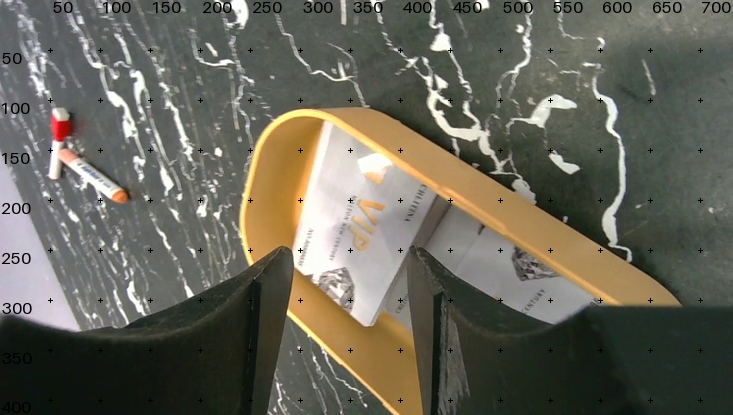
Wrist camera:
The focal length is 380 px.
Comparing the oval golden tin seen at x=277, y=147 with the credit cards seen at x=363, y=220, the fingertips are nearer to the credit cards.
